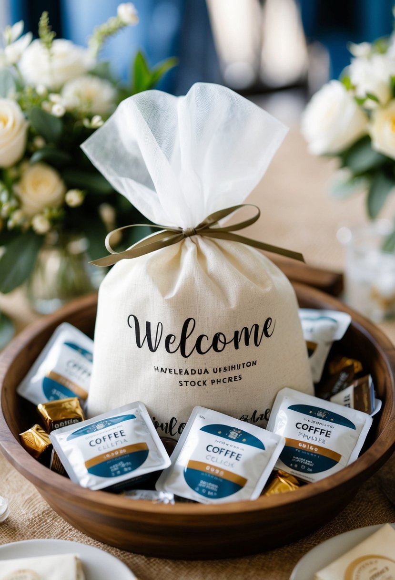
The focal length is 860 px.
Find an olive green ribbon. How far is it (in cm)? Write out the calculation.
Pixel: (190, 231)
Edge pixels: (91, 263), (301, 254)
Apparent size = √((301 − 91)² + (263 − 254)²) = 210 px
Actual size ≈ 16.1 cm
Depth = focal length × actual size / apparent size = 860 × 16.1 / 210 = 65.9 cm
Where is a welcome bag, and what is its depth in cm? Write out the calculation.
Pixel: (192, 274)
Edge pixels: (177, 437), (180, 97)
Apparent size = √((180 − 177)² + (437 − 97)²) = 340 px
Actual size ≈ 25.1 cm
Depth = focal length × actual size / apparent size = 860 × 25.1 / 340 = 63.5 cm
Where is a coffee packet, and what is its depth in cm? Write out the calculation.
Pixel: (220, 459)
Edge pixels: (159, 476), (283, 445)
Apparent size = √((283 − 159)² + (476 − 445)²) = 128 px
Actual size ≈ 8.8 cm
Depth = focal length × actual size / apparent size = 860 × 8.8 / 128 = 59.1 cm
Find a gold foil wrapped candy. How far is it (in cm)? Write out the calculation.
Pixel: (35, 440)
Edge pixels: (27, 429), (43, 452)
Apparent size = √((43 − 27)² + (452 − 429)²) = 28 px
Actual size ≈ 2.0 cm
Depth = focal length × actual size / apparent size = 860 × 2.0 / 28 = 61.4 cm
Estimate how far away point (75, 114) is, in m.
0.821
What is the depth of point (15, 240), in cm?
82.8
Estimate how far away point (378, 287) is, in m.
0.840
